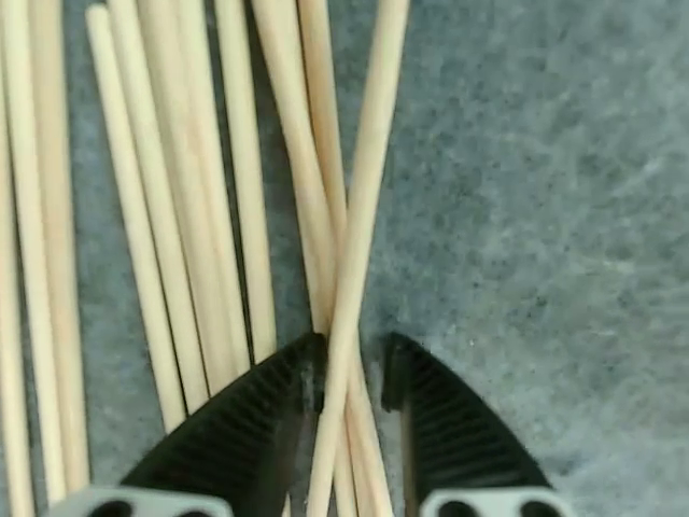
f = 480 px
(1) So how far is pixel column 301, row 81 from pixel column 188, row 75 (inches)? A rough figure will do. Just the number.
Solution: 1
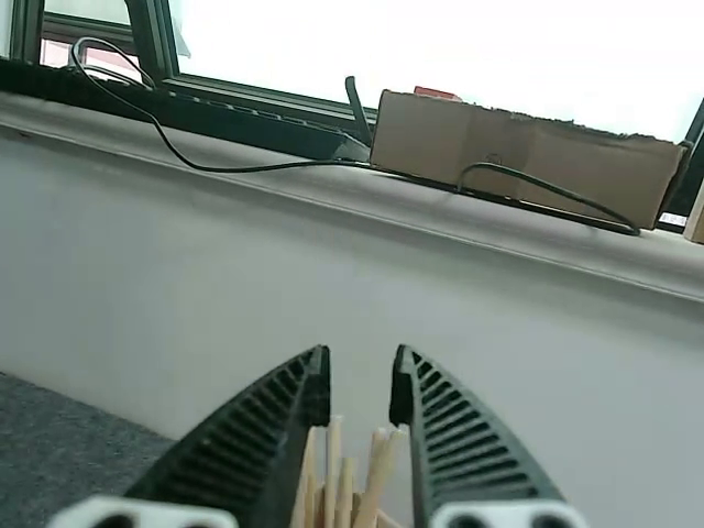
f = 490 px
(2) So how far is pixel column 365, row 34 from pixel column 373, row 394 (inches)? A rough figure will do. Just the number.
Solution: 20
